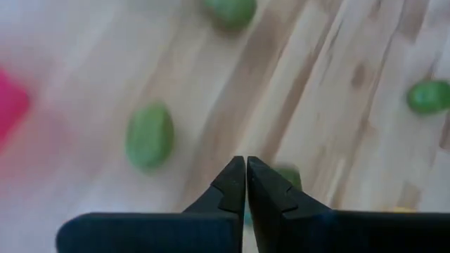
Is the green fruit at 149,145 at a distance of less than 5 cm from the tips of the gripper fingers? (yes/no)
no
